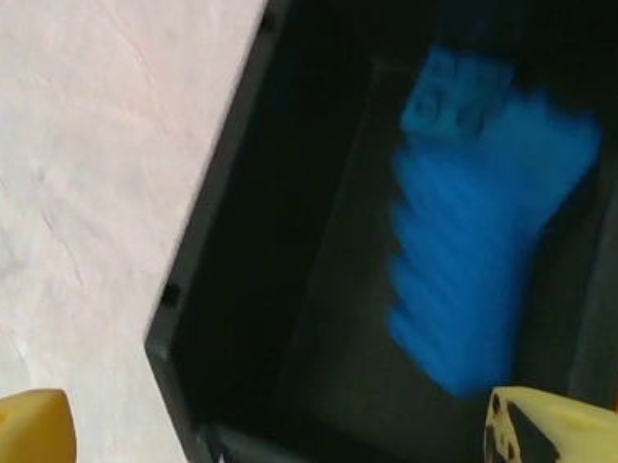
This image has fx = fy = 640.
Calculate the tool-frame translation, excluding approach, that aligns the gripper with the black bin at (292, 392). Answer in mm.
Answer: 7 millimetres right; 107 millimetres down
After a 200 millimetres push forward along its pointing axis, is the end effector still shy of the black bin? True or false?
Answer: false
